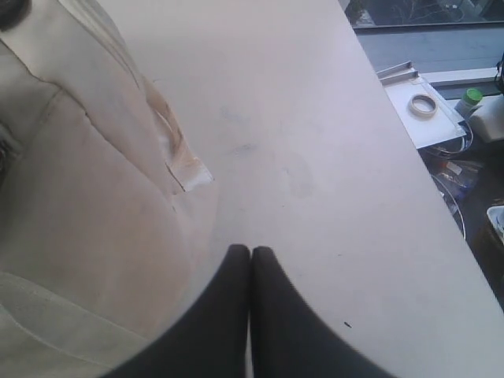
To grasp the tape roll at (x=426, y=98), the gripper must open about 0.10m.
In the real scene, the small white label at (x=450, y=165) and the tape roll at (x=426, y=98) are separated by 0.26m, point to point.
